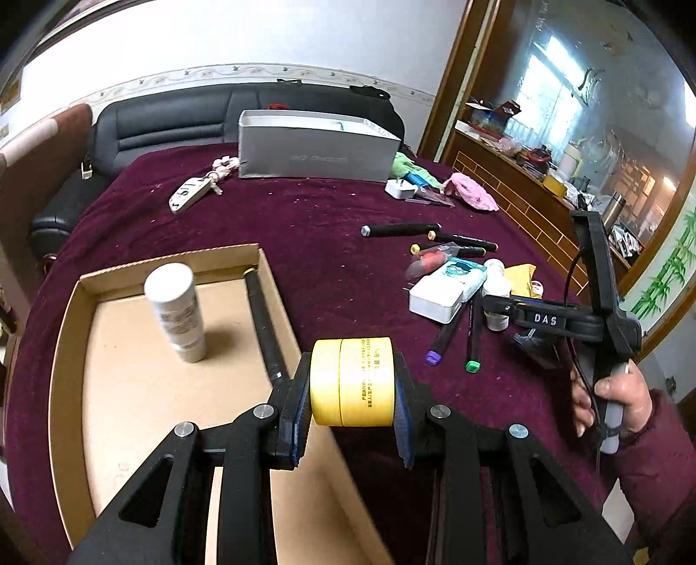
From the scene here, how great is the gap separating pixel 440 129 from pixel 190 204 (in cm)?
167.7

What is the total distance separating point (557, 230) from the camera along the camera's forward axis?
2.635 feet

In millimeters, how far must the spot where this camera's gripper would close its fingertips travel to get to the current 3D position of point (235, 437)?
74

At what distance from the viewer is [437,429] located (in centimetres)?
7.2

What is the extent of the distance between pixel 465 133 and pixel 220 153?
128.1 cm

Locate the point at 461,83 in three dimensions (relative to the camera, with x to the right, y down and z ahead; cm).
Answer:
(70.1, -131.6, 116.7)

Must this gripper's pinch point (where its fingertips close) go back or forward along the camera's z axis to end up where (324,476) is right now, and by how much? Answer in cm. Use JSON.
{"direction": "forward", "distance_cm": 2.0}

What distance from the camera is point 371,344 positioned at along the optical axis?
0.11 m

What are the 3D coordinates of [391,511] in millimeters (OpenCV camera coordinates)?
(30, 155, 141)

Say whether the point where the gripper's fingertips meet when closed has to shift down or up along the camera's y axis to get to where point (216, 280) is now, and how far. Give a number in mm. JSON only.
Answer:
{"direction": "up", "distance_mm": 48}

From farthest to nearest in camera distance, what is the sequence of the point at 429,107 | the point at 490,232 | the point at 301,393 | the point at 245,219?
the point at 429,107
the point at 490,232
the point at 245,219
the point at 301,393

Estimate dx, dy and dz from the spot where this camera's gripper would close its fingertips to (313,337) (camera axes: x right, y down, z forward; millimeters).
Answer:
(-31, 4, 104)

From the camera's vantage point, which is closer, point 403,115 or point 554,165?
point 554,165

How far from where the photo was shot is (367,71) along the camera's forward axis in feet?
4.10

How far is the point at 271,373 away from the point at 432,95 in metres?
2.09

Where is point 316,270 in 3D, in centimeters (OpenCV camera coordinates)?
(-3.6, -2.6, 29.4)

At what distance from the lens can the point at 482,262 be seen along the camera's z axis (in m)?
0.39

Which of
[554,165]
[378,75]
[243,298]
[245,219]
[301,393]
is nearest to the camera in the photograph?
[301,393]

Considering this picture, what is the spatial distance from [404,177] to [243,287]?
451mm

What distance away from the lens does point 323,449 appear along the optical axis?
14.9 cm

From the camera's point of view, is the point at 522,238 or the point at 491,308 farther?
the point at 522,238

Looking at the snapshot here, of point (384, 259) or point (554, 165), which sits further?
point (554, 165)

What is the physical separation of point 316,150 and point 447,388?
1.329 ft

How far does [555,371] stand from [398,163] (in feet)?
1.74

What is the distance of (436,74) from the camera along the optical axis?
53.19 inches

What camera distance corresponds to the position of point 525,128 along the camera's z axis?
3.239 ft

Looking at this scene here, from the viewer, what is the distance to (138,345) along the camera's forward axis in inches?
6.90
